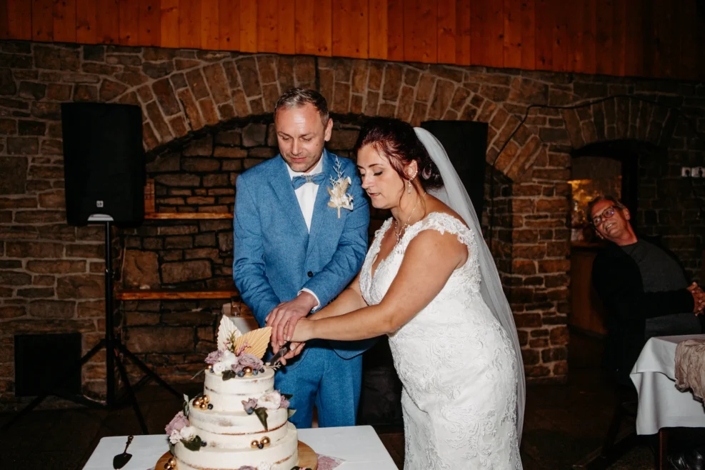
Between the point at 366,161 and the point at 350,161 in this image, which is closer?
the point at 366,161

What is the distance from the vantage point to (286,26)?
4719 millimetres

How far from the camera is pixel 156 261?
5.39 m

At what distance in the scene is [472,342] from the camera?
1.98 metres

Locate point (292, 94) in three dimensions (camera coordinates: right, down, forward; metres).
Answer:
(-0.23, -0.54, 2.15)

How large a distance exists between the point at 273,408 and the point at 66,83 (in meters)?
4.07

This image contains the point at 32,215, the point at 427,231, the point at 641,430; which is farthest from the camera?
the point at 32,215

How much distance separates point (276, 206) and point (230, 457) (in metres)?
1.14

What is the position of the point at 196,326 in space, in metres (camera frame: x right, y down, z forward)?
(-1.54, 0.89, 5.45)

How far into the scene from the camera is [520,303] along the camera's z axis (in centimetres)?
532

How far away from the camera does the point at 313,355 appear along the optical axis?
7.20 ft

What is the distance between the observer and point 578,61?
17.6 ft

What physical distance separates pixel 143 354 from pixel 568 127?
467cm

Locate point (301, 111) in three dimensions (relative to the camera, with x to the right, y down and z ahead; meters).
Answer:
(-0.20, -0.47, 2.14)

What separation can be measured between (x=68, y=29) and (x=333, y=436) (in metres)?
4.13

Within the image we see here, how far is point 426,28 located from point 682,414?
3636mm

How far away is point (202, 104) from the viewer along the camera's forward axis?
465 cm

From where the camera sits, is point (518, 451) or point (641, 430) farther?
point (641, 430)

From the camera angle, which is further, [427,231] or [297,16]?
[297,16]

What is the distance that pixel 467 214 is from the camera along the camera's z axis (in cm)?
241

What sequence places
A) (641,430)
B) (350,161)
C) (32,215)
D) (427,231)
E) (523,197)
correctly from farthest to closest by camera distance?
(523,197) → (32,215) → (641,430) → (350,161) → (427,231)

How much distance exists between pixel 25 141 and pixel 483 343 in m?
4.09

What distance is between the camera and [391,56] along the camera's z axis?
4.91m
